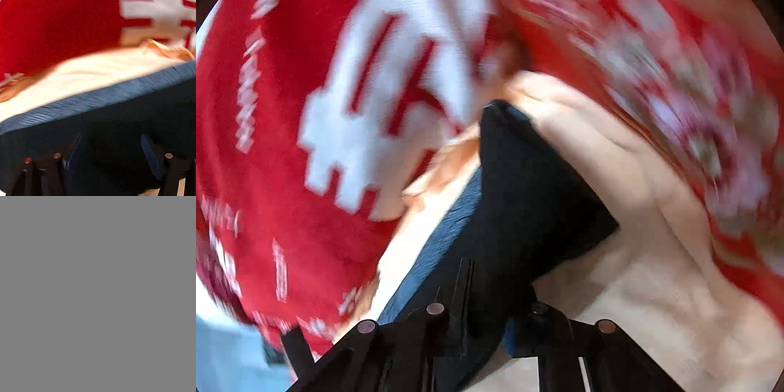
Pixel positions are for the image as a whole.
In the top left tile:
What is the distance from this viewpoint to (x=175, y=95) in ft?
0.477

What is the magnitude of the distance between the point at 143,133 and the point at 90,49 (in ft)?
0.595

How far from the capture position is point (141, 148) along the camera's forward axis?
4.94 inches

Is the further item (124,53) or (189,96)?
(124,53)

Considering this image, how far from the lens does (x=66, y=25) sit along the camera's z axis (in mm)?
148

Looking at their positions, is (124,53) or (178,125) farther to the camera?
(124,53)

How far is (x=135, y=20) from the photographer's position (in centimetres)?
14.8

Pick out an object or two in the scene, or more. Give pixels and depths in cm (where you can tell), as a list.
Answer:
- peach cloth [94,71]: 21.3 cm
- pants [146,120]: 13.9 cm
- blue-grey patterned band [111,93]

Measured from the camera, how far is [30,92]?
24.4 centimetres

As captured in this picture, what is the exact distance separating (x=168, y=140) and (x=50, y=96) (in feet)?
0.771

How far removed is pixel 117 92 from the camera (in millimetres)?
169

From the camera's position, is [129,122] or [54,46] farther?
[54,46]

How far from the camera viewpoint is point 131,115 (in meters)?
0.147

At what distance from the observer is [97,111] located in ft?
0.531

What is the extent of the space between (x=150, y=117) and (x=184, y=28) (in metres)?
0.231

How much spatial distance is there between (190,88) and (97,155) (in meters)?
0.200

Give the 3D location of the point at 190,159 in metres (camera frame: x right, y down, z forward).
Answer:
(0.075, 0.051, 0.051)

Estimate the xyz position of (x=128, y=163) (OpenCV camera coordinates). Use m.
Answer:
(0.040, 0.090, 0.123)
